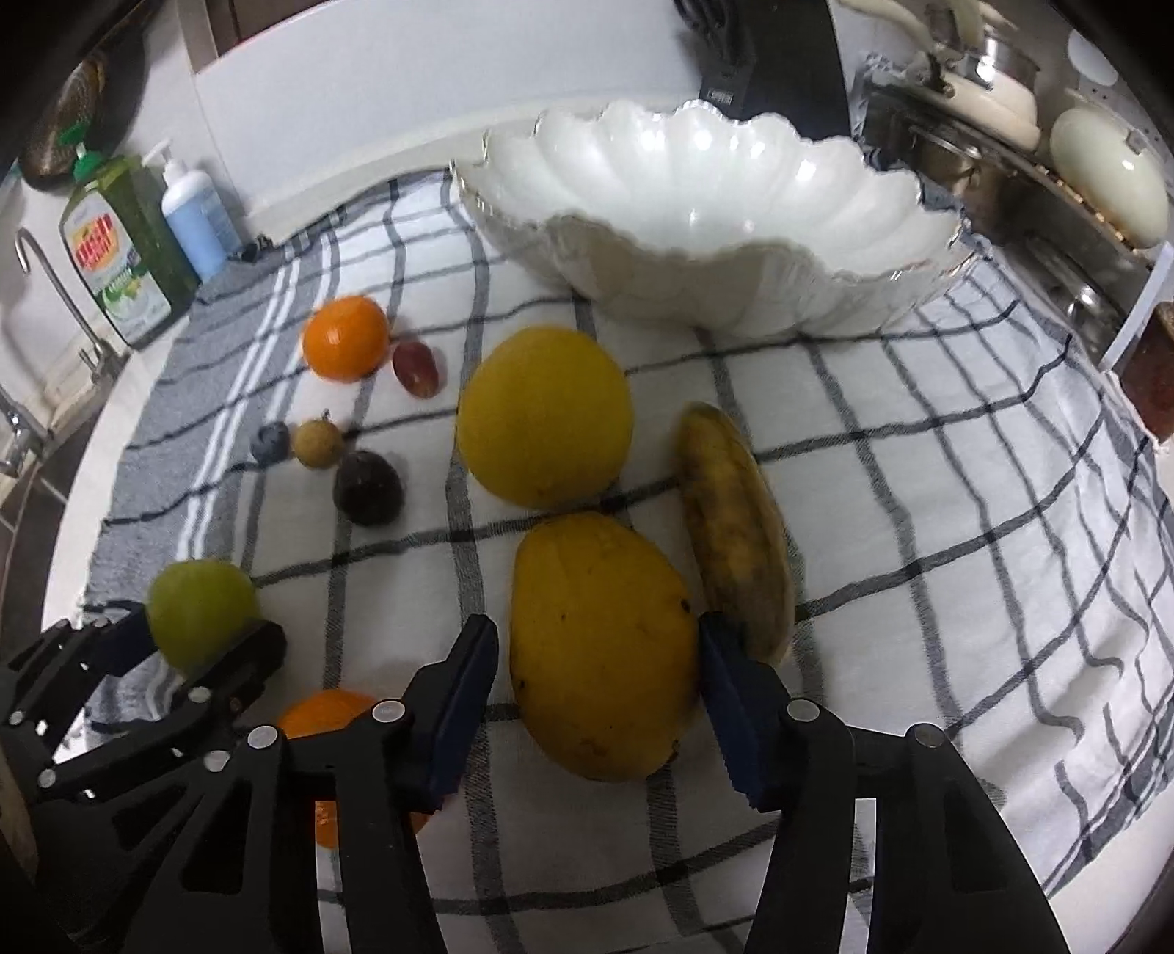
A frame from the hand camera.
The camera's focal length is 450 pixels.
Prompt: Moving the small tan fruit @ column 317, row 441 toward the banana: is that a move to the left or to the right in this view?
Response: right

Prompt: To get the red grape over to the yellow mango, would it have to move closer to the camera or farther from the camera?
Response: closer

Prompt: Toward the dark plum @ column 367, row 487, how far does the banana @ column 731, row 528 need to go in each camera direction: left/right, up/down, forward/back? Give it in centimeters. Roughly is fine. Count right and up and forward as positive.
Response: [-12, 1, 3]

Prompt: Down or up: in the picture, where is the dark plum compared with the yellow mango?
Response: up

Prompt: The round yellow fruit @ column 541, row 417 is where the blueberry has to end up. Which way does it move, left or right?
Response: right

